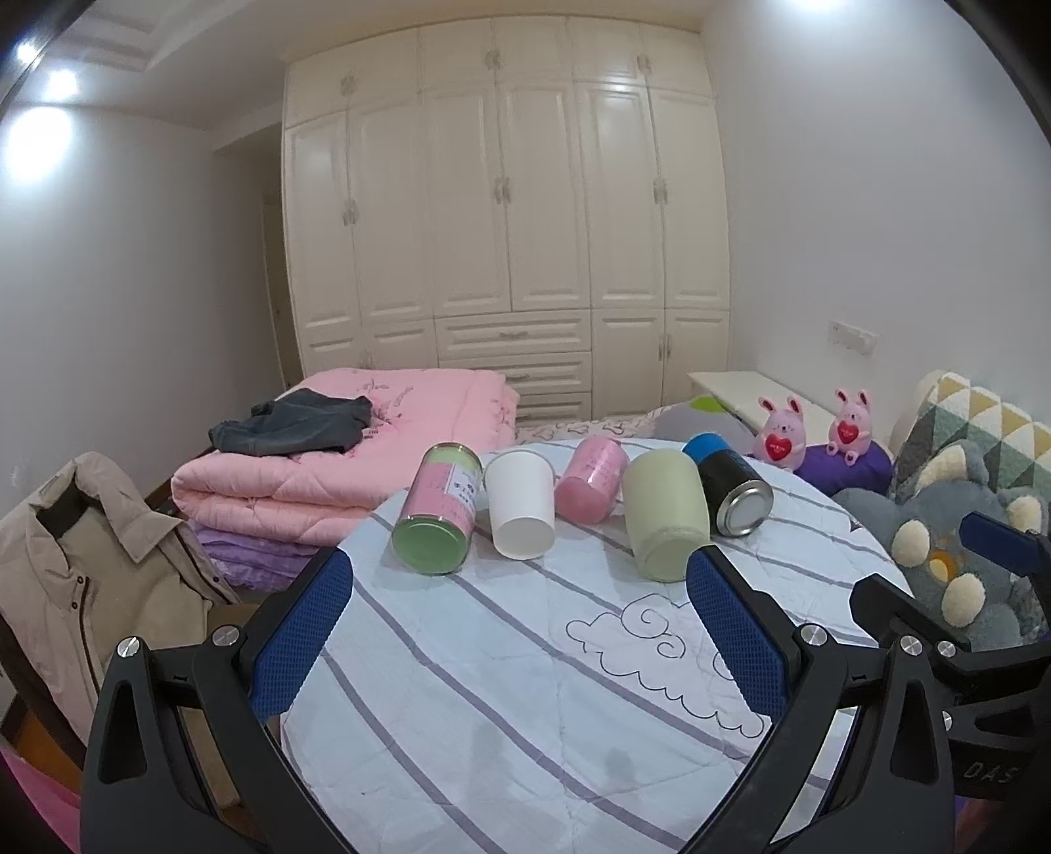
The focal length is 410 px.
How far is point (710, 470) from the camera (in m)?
0.360
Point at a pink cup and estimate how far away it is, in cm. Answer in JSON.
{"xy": [590, 490], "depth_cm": 36.7}
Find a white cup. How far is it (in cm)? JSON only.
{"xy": [521, 504], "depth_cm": 33.6}
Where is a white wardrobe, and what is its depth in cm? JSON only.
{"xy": [506, 198], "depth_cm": 174.3}
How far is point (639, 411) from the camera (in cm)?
215.7
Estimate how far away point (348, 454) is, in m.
0.937
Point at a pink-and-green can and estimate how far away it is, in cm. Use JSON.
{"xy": [439, 519], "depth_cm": 31.3}
